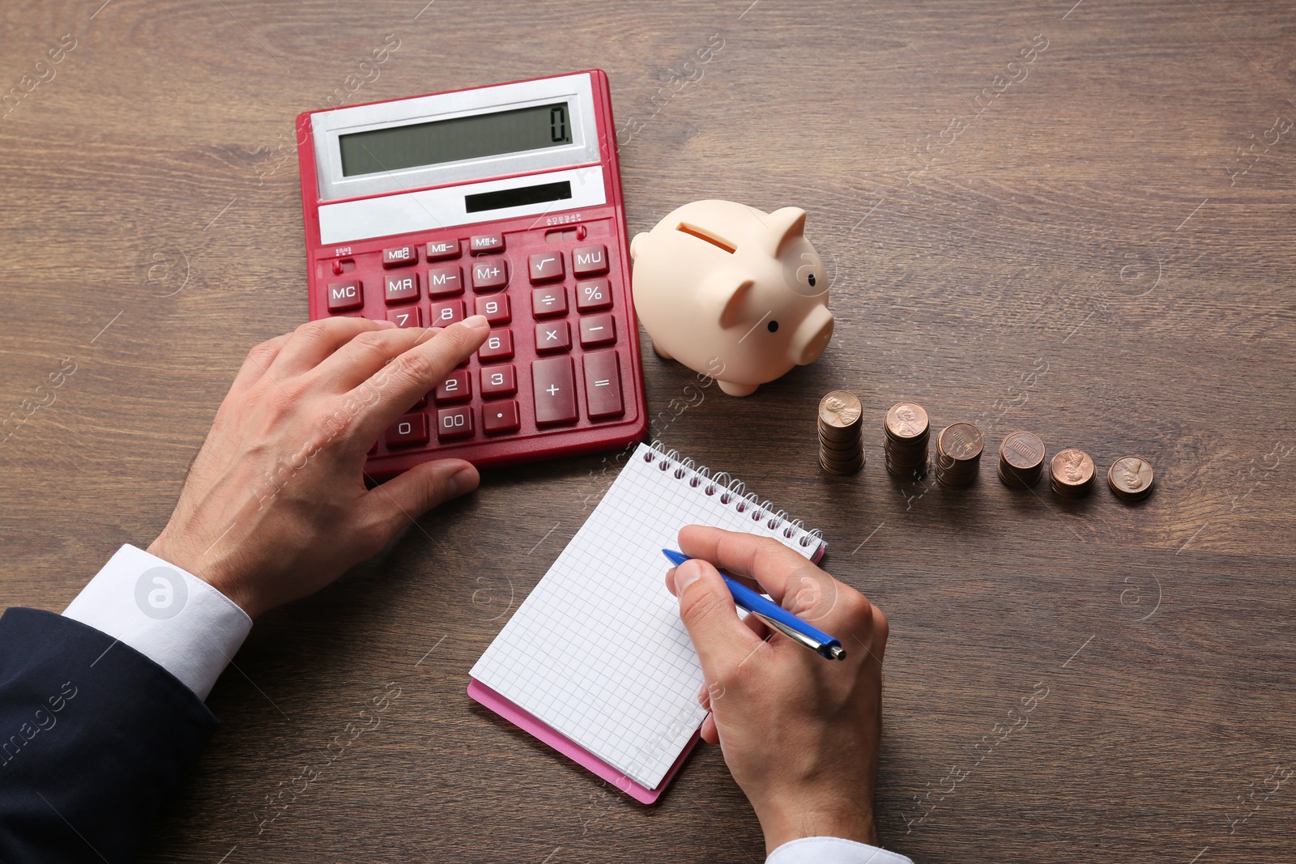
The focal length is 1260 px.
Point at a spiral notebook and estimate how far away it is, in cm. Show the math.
Position in the image: (621, 626)
Edges: (559, 751), (701, 468)
Apparent span = sqrt((701 - 559)^2 + (751 - 468)^2) = 317 px
Real span ≈ 13.9 cm
Distance from the camera = focal length * real span / apparent span = 1260 * 13.9 / 317 = 55.2 cm
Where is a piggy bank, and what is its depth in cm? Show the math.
Position in the image: (731, 291)
Edges: (635, 237), (827, 343)
Apparent span = sqrt((827 - 635)^2 + (343 - 237)^2) = 219 px
Real span ≈ 9.0 cm
Distance from the camera = focal length * real span / apparent span = 1260 * 9.0 / 219 = 51.8 cm
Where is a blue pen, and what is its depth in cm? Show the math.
Position in the image: (775, 615)
Edges: (662, 550), (846, 658)
Apparent span = sqrt((846 - 662)^2 + (658 - 550)^2) = 213 px
Real span ≈ 8.3 cm
Distance from the camera = focal length * real span / apparent span = 1260 * 8.3 / 213 = 49.1 cm
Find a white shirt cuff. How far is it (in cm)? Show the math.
Position in the image: (164, 615)
Edges: (91, 579), (235, 652)
Apparent span = sqrt((235 - 91)^2 + (652 - 579)^2) = 161 px
Real span ≈ 6.9 cm
Distance from the camera = focal length * real span / apparent span = 1260 * 6.9 / 161 = 54.0 cm
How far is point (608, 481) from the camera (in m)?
0.58
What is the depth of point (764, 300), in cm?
50.9
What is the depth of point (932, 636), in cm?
54.8
